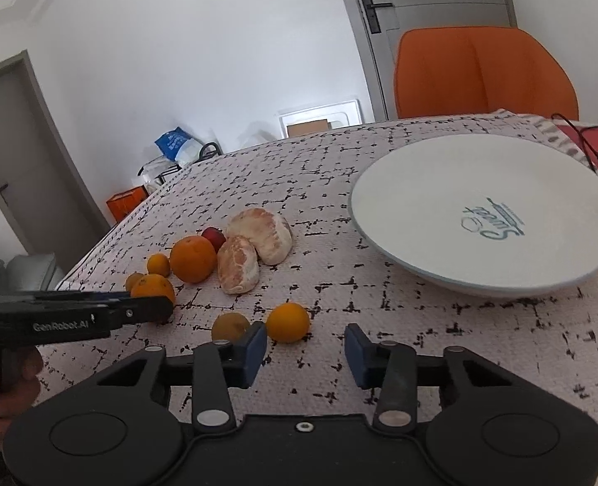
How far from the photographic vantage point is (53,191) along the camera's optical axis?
2.003m

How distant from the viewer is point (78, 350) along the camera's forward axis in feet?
0.757

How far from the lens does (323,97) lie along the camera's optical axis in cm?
159.4

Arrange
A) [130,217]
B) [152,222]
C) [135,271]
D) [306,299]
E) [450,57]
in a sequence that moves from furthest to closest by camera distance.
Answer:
[450,57] > [130,217] > [152,222] > [135,271] > [306,299]

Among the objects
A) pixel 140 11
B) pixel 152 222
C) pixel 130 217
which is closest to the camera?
pixel 152 222

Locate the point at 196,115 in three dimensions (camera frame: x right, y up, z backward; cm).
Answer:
(-66.7, 84.0, -183.5)

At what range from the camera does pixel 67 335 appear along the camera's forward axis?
0.129 m

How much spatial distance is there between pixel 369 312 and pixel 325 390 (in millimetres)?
56

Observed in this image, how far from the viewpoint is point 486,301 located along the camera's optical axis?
0.157 metres

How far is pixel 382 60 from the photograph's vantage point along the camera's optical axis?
136.0cm

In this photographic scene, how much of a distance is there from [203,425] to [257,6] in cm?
185.0

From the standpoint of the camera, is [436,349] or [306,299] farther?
[306,299]

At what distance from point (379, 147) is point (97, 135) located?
8.437ft

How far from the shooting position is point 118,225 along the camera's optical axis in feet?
1.530

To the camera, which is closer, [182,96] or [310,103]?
[310,103]

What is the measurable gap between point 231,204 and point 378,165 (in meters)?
0.179

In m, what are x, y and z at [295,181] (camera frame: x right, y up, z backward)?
(-0.004, 0.072, -0.357)

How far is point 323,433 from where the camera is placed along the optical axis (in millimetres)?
52

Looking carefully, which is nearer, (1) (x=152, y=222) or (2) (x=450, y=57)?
(1) (x=152, y=222)

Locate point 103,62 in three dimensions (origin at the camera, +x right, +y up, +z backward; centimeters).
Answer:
(-143.2, 134.1, -164.6)

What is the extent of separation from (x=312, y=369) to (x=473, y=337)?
0.091m

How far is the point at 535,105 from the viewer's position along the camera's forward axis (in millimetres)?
521

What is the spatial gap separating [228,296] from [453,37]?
0.757 metres
